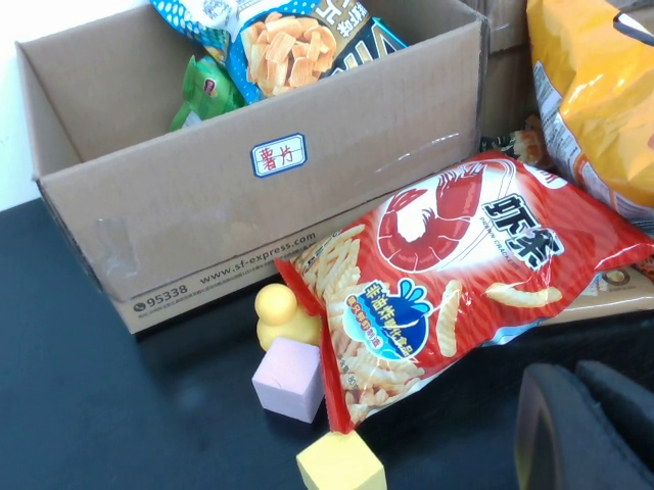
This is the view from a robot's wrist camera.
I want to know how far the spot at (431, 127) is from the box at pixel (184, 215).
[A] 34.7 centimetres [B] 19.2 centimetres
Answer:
B
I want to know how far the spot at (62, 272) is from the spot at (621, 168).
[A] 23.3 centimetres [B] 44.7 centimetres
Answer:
B
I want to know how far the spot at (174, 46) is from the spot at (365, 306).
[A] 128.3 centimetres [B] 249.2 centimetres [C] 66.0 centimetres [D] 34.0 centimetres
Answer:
D
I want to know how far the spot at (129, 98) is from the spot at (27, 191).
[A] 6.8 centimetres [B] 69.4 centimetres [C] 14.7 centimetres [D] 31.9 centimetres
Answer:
C
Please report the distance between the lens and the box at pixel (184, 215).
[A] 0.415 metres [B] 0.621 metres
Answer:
A
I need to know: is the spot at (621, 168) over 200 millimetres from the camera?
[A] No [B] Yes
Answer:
B
